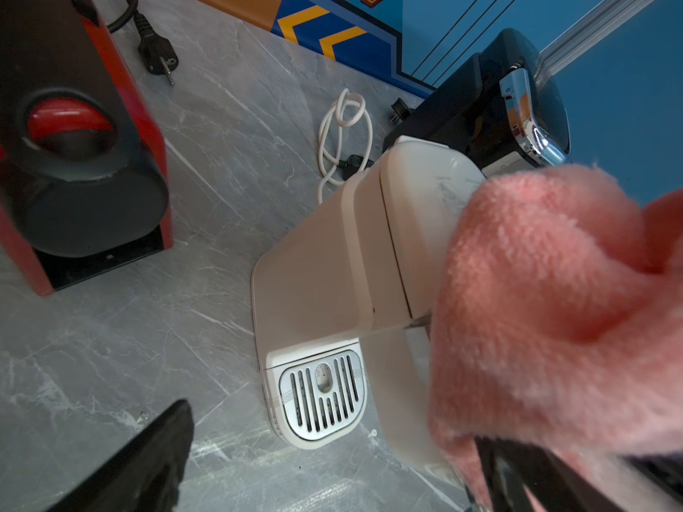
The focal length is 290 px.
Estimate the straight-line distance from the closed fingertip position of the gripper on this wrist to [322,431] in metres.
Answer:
0.236

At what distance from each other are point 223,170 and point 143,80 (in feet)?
0.428

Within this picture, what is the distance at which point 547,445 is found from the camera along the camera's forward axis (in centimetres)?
6.8

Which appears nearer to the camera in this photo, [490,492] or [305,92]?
[490,492]

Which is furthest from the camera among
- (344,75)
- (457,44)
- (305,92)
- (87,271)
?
(457,44)

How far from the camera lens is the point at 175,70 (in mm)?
354

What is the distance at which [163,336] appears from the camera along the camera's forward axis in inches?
10.48

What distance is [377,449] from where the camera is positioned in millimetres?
350

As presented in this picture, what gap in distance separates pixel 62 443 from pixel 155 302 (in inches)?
4.42

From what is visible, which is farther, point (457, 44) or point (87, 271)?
point (457, 44)

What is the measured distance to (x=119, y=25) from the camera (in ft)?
1.003

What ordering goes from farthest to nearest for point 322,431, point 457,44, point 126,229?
point 457,44, point 322,431, point 126,229

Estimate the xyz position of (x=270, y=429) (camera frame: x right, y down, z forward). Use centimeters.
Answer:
(-7.3, 16.5, 29.3)

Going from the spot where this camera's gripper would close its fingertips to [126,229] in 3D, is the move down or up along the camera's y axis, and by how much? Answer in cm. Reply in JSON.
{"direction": "up", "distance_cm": 6.2}

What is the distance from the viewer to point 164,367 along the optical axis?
0.852ft

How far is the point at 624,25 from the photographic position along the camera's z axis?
1.895ft

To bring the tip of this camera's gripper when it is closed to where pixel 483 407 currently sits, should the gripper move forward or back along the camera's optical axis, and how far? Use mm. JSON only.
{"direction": "back", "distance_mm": 21}

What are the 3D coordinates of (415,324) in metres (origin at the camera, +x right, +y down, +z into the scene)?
(0.037, 0.032, 0.147)

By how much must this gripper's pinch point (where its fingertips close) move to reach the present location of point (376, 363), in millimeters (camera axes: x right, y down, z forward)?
(24, 14, 84)

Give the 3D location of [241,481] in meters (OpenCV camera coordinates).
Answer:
(-0.093, 0.196, 0.267)

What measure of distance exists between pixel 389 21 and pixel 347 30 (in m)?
0.080

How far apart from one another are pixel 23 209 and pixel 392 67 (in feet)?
2.205

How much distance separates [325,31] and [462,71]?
0.266 m

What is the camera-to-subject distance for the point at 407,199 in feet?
0.499

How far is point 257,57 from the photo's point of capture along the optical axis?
17.24 inches

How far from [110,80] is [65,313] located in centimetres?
21.2

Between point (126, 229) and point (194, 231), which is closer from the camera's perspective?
point (126, 229)
